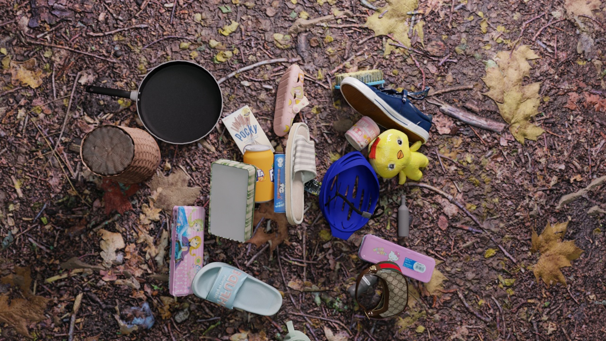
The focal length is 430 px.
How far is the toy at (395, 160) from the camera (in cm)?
118.8
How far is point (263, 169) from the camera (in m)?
1.10
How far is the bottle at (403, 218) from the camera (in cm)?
121.5
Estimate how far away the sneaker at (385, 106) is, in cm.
118.1
